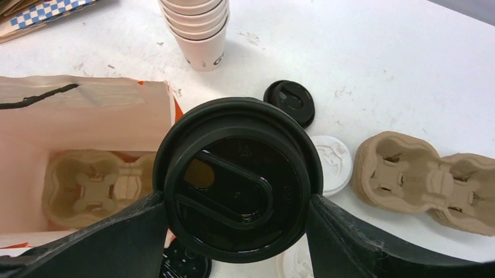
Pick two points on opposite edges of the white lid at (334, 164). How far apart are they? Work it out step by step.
True size ≈ 7.8 cm
Edges: (329, 136), (340, 190)
Apparent size = √((340 - 329)² + (190 - 136)²) = 55 px
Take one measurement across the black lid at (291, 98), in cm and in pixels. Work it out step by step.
True size ≈ 8.2 cm
Edges: (271, 85), (314, 114)
Apparent size = √((314 - 271)² + (114 - 85)²) = 52 px
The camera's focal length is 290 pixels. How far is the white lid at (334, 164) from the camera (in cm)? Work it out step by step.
Distance = focal length · true size / apparent size = 290 · 7.8 / 55 = 41.1 cm
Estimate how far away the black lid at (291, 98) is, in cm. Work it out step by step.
Distance = focal length · true size / apparent size = 290 · 8.2 / 52 = 45.7 cm
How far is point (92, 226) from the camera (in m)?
0.094
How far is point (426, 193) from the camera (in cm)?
39.2
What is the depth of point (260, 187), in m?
0.134
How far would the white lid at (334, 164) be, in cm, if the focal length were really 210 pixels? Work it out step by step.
Distance = focal length · true size / apparent size = 210 · 7.8 / 55 = 29.8 cm
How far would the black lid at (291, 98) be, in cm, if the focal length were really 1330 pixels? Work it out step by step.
Distance = focal length · true size / apparent size = 1330 · 8.2 / 52 = 209.7 cm
